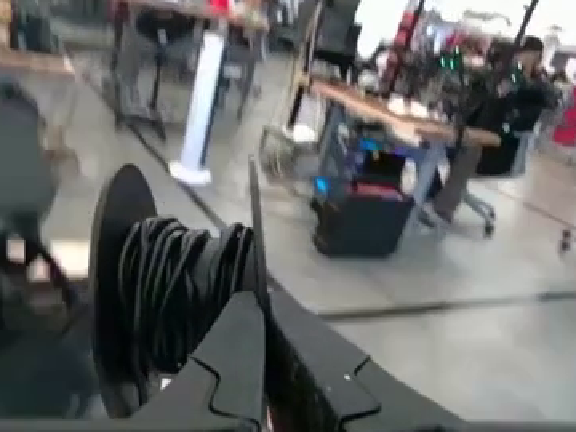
Operator: If I'm looking through this camera, how far away is pixel (124,156)? [m] Return JSON.
Robot: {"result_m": 3.45}
Operator: How far is pixel (490,104) from me, looking through this camera? [m] Return JSON.
Robot: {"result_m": 3.44}
Operator: What depth would a depth sensor at the camera report for pixel (216,128)? [m] Return JSON.
Robot: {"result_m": 4.81}
Operator: How much more distant than pixel (311,309) is pixel (479,280)? [m] Return JSON.
Robot: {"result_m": 0.79}
Operator: What is the Euclidean distance between pixel (60,176) and pixel (479,280)? [m] Return JSON.
Robot: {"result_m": 2.53}
